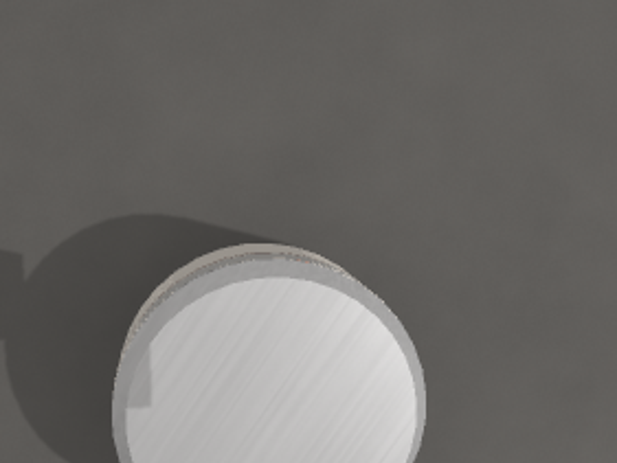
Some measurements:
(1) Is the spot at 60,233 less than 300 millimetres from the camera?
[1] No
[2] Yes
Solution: [2]
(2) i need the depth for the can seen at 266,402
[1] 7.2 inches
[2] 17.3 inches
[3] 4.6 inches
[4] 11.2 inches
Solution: [1]
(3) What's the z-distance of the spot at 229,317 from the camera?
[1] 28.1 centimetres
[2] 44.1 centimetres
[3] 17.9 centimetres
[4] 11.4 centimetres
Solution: [3]
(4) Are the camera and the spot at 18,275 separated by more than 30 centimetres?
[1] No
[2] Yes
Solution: [1]
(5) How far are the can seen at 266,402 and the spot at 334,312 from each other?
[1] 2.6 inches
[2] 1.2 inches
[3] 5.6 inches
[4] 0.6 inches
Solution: [2]
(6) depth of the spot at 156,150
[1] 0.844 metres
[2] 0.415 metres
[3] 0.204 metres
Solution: [3]
